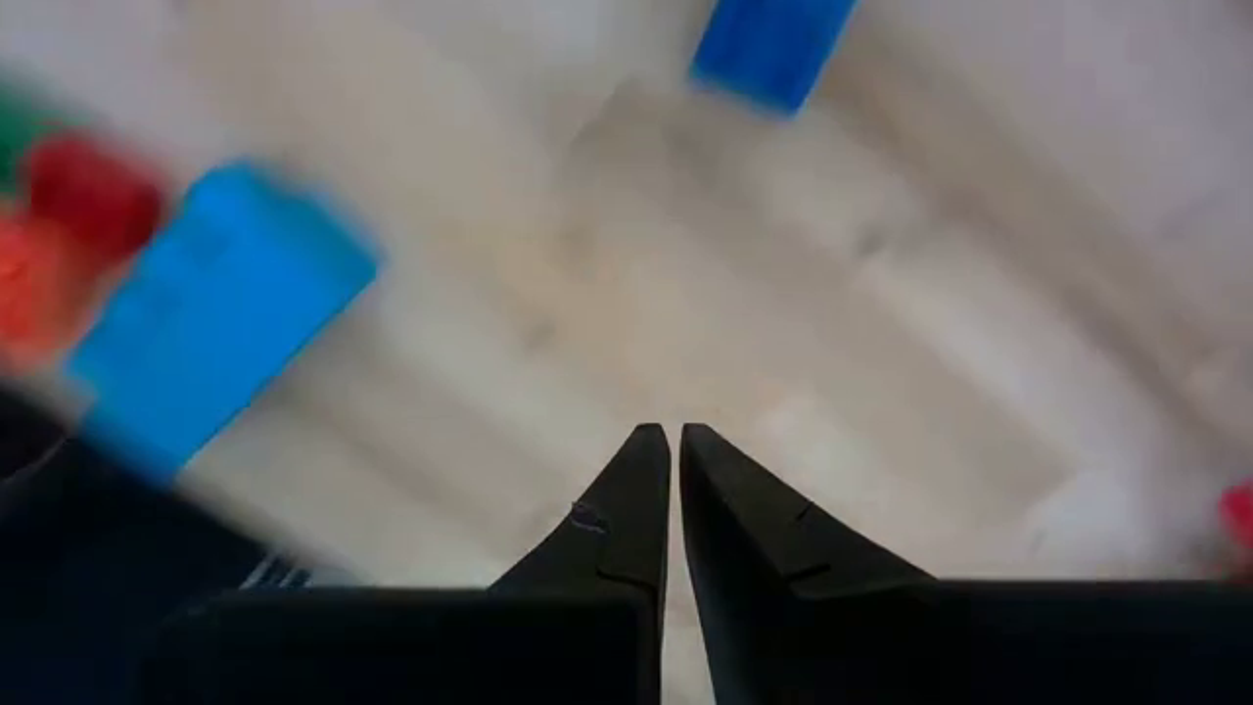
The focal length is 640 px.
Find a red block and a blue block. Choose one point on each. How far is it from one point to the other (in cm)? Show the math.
Red block: pixel (92, 188), depth: about 21.6 cm
Blue block: pixel (259, 265), depth: about 20.2 cm
Difference in the image plane: about 7.2 cm
Depth difference = 21.6 - 20.2 = 1.4 cm
Straight-line distance = sqrt(difference in the image plane^2 + depth difference^2) = sqrt(7.2^2 + 1.4^2) = 7.3 cm
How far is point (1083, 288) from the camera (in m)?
0.20
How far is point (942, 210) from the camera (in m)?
0.19
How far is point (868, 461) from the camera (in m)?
0.24
